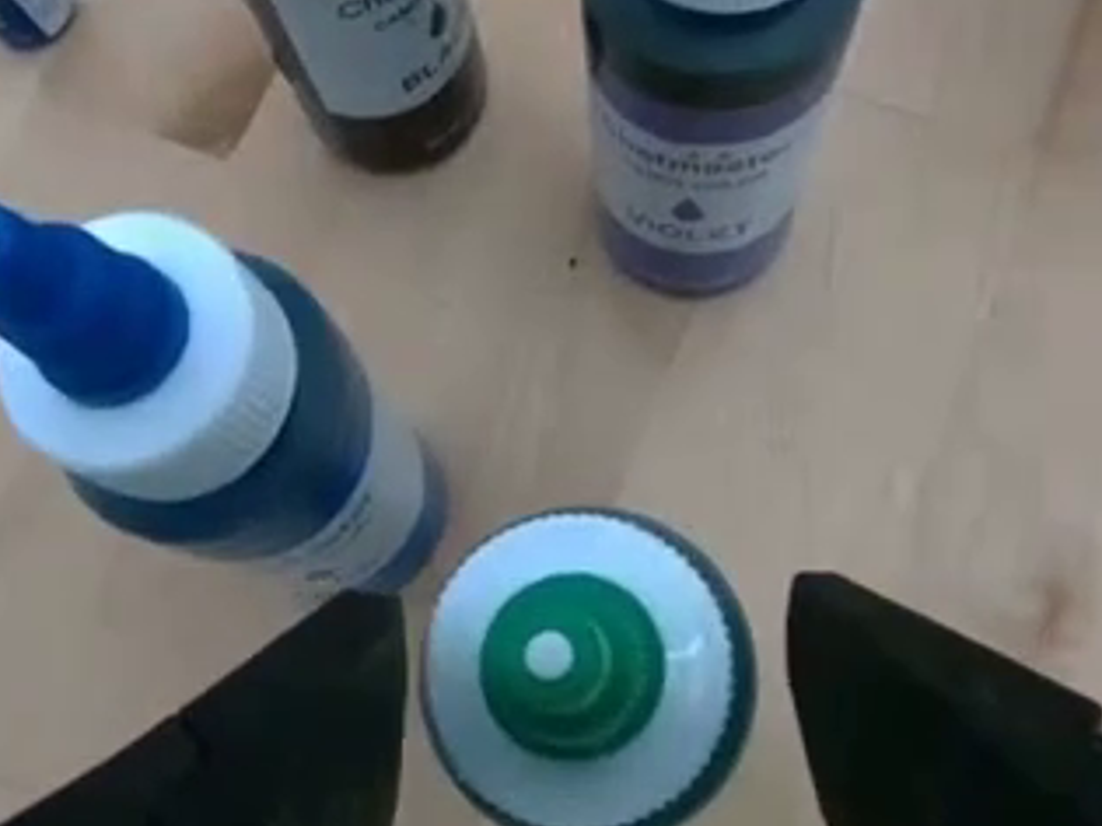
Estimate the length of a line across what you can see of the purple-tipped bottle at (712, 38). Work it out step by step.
Real span ≈ 3.0 cm
Opposite edges: (590, 35), (846, 42)
Span in the image = sqrt((846 - 590)^2 + (42 - 35)^2) = 256 px
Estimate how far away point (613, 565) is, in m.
0.093
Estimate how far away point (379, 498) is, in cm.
15.4
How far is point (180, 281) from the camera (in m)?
0.109
